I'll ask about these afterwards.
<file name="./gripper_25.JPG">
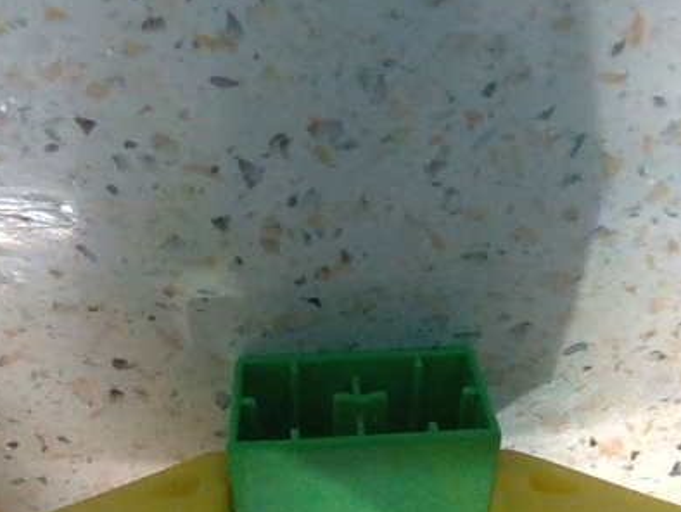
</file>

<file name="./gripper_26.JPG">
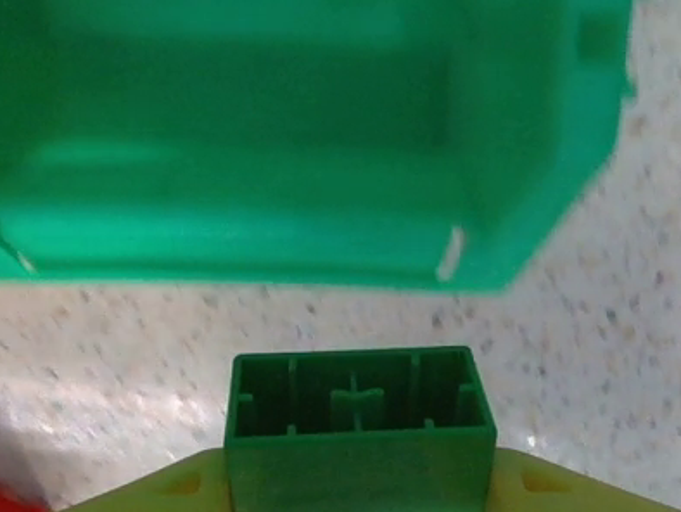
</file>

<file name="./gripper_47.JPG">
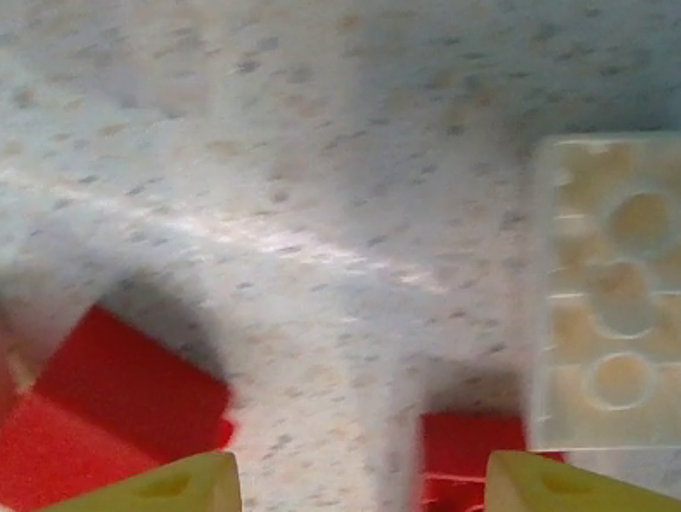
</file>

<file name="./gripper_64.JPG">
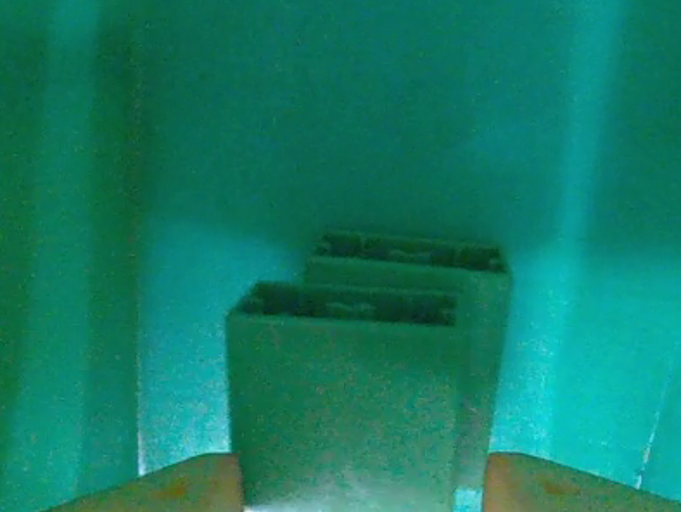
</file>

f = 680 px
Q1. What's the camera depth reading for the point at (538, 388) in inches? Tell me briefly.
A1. Roughly 4.9 inches.

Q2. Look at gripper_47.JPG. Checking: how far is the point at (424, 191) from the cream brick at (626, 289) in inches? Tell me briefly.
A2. Approximately 1.7 inches.

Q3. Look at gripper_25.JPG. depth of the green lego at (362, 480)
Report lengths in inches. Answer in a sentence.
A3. The depth is 3.1 inches.

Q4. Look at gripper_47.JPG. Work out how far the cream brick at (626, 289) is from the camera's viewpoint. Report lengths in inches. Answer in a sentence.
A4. I'd say 4.8 inches.

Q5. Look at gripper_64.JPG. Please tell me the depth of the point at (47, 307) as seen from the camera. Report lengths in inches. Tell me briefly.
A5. 3.6 inches or so.

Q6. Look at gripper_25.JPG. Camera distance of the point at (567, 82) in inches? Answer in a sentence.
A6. It's about 2.8 inches away.

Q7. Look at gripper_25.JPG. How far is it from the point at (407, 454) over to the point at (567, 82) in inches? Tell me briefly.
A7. Estimated: 1.7 inches.

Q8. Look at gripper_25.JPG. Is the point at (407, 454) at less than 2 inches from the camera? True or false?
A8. false

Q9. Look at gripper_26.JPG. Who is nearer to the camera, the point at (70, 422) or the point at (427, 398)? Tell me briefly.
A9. The point at (427, 398).

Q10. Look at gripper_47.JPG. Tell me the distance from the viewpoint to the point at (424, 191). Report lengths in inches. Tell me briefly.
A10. Looks like 5.4 inches.

